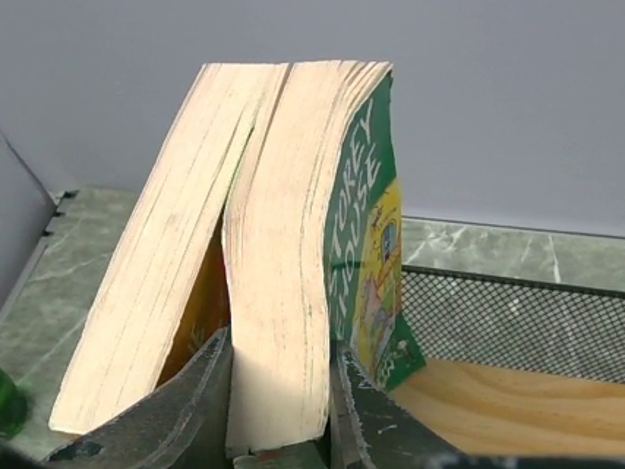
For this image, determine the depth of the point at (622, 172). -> 51.5 cm
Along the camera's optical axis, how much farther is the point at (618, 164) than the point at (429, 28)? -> 7.4 cm
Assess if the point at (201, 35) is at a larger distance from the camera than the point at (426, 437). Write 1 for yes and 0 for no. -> 1
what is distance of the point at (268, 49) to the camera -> 47.9 cm
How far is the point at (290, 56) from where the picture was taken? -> 48.0 cm
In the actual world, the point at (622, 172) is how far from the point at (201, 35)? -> 38.5 cm
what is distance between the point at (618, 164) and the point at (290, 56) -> 30.1 cm
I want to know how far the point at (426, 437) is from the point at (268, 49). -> 43.8 cm
